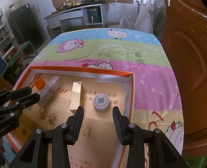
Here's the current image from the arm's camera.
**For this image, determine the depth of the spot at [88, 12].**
Around 1.148 m

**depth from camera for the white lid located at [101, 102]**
Around 0.146 m

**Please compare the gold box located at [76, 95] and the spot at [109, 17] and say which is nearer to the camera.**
The gold box located at [76, 95]

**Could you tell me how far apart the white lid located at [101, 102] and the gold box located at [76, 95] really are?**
Around 0.048 m

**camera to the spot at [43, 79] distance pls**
Around 0.210 m

